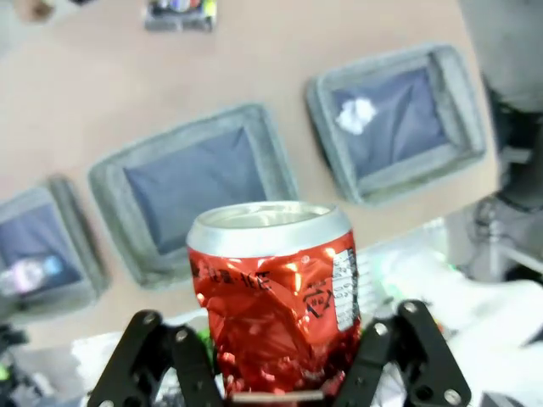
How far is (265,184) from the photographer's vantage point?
1.647ft

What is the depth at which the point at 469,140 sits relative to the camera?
47.4cm

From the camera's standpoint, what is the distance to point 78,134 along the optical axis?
44.5 cm

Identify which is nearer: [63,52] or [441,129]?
[63,52]

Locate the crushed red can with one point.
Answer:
(271,292)

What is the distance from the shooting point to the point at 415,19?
1.538 ft

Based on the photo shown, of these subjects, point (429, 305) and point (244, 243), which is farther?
point (429, 305)

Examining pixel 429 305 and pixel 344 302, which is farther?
pixel 429 305

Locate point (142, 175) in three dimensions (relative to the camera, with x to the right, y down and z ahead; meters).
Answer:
(-0.204, -0.060, 0.472)

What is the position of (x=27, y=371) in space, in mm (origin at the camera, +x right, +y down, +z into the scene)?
(-1745, 1154, 1512)

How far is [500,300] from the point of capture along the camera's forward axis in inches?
16.69

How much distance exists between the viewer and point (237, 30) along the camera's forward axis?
1.452 feet

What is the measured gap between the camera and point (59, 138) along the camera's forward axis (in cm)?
44.0

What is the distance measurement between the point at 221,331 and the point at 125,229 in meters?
0.44

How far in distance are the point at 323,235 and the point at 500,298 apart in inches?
21.34

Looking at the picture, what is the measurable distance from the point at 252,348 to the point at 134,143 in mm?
369

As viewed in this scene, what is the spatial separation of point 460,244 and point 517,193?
2.885 feet

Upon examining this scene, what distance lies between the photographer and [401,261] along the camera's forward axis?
2.337 ft
